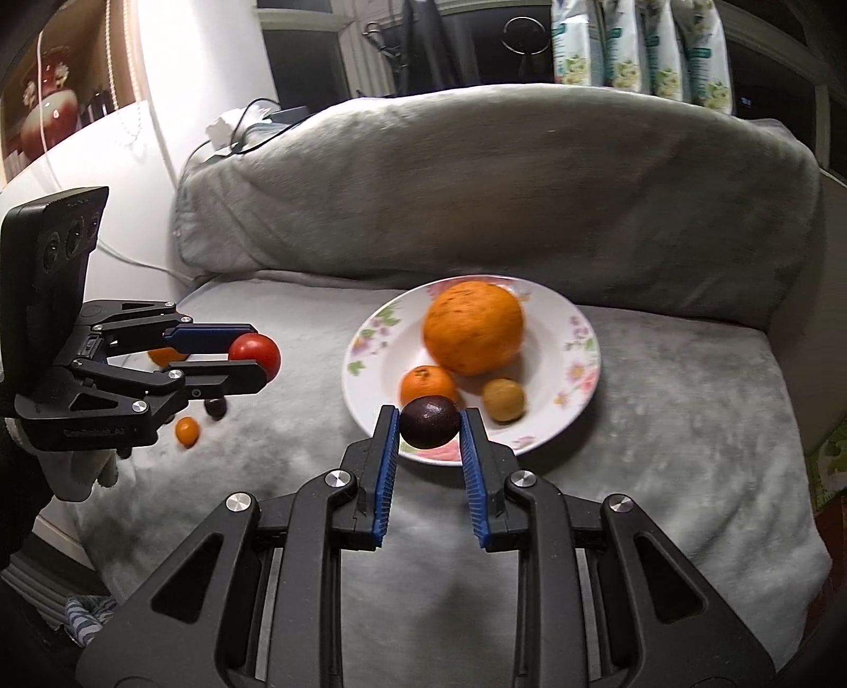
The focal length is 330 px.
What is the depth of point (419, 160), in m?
0.243
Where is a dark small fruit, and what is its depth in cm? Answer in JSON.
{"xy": [430, 421], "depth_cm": 11.4}
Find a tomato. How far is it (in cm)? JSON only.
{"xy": [251, 347], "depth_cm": 15.7}
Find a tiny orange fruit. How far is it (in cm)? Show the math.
Pixel: (424, 380)
Edges: (400, 386), (454, 383)
Size in pixels = sqrt((454 - 400)^2 + (386 - 383)^2) = 54 px
Physical size ≈ 3.4 cm
Depth = focal length * physical size / size in pixels = 330 * 3.4 / 54 = 20.8 cm
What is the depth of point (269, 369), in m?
0.161
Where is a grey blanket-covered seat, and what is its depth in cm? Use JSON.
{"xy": [668, 218], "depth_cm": 19.5}
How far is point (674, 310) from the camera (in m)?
0.234
